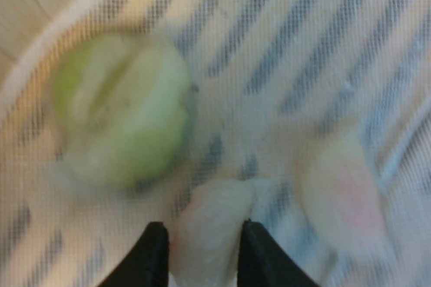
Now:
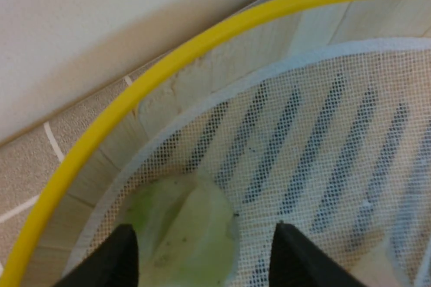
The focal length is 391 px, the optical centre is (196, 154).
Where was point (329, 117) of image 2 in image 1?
out of view
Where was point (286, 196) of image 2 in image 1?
[257, 71]
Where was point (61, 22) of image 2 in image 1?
out of view
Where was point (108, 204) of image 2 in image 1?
[41, 62]
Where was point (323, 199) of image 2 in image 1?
[299, 78]
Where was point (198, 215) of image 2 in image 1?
[150, 82]
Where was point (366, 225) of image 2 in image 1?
[342, 111]
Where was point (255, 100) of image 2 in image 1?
out of view
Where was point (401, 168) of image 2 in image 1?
[393, 49]
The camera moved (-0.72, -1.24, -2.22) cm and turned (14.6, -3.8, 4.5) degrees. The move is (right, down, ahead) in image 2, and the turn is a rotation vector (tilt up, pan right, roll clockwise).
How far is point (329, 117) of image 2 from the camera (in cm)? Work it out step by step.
In image 1: out of view, so can't triangulate
Depth by eye ~ 16.3 cm
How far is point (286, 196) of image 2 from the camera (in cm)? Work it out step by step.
In image 1: (257, 71)
Lens distortion: small
With the camera's turn undone = (257, 71) rotated by (-14.6, 3.8, -4.5) degrees = (280, 166)
Parallax in y = 166 - 196 = -30 px
Pixels from centre = 166 - 154 = 12 px
Depth = (focal length * move down - pixels from centre * move ahead) / parallax = (391 * (-1.24) - 12 * (-2.22)) / (-30) = (-484.84 - (-26.64)) / (-30) = -458.2 / (-30) = 15.3 cm
